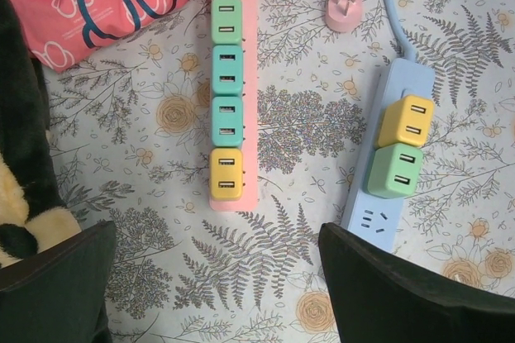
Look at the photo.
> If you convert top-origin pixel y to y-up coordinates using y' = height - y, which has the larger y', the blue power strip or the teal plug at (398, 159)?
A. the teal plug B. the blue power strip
B
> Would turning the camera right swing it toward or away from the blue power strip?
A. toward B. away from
A
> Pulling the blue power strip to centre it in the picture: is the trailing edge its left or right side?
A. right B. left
A
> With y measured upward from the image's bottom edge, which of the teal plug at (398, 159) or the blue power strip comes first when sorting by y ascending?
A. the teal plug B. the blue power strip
A
